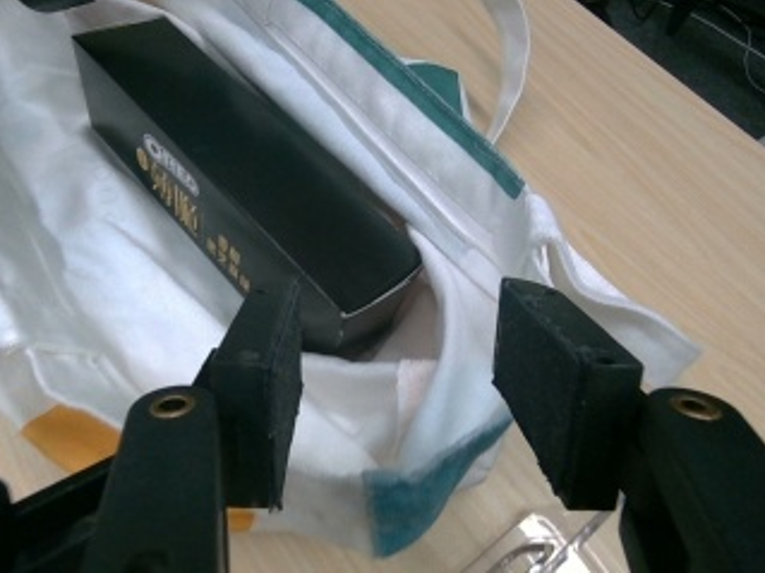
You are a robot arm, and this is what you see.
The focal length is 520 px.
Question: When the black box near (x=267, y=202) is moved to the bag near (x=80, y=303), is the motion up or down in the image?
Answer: down

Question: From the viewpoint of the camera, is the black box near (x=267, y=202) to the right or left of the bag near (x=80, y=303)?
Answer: right

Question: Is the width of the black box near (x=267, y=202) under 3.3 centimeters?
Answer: no

